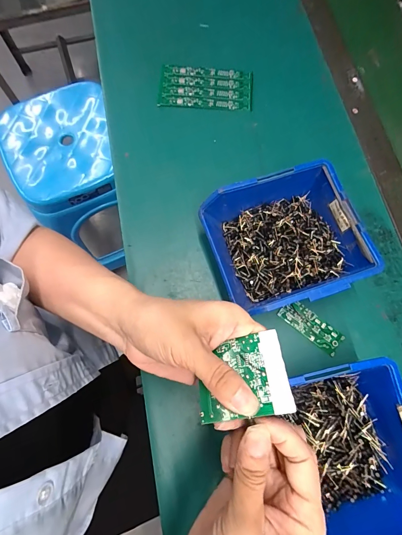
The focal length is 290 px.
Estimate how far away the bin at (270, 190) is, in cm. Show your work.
Edge pixels: (218, 267), (357, 215)
True size ≈ 14.7 cm
Size in the image = √((357 - 218)² + (267 - 215)²) = 148 px
Distance from the camera = focal length × true size / size in the image = 290 × 14.7 / 148 = 28.8 cm
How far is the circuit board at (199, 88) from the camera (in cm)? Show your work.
Edge pixels: (160, 85), (252, 91)
True size ≈ 11.9 cm
Size in the image = √((252 - 160)² + (91 - 85)²) = 92 px
Distance from the camera = focal length × true size / size in the image = 290 × 11.9 / 92 = 37.5 cm
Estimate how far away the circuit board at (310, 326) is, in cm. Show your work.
Edge pixels: (285, 306), (338, 347)
True size ≈ 6.8 cm
Size in the image = √((338 - 285)² + (347 - 306)²) = 67 px
Distance from the camera = focal length × true size / size in the image = 290 × 6.8 / 67 = 29.4 cm
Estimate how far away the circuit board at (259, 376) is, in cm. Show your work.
Edge pixels: (198, 387), (286, 371)
True size ≈ 5.8 cm
Size in the image = √((286 - 198)² + (387 - 371)²) = 89 px
Distance from the camera = focal length × true size / size in the image = 290 × 5.8 / 89 = 18.9 cm
